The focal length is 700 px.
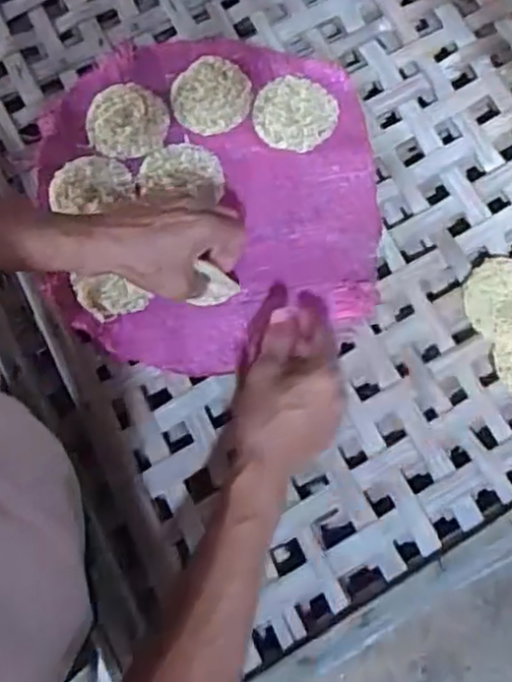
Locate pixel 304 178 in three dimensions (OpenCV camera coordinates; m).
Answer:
(0.046, -0.159, 0.658)

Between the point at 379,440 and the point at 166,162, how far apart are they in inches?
12.59

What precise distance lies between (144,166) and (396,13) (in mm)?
308

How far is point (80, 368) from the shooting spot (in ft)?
2.036

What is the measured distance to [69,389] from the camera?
615mm

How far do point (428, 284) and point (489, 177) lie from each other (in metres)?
0.125

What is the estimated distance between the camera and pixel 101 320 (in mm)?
622

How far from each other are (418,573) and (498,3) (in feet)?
1.797

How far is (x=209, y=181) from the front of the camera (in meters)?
0.652

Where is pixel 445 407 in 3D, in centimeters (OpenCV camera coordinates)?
(16.3, 5.3, 62.3)

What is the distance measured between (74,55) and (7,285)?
24.5cm

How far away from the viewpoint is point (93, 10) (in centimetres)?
68.6

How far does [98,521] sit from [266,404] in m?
0.184

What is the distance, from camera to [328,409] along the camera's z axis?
52.4cm

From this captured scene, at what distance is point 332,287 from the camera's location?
637mm

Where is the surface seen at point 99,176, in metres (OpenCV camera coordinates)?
(-0.149, -0.159, 0.648)

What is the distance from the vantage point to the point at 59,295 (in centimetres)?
62.5

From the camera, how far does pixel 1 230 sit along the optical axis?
490 millimetres
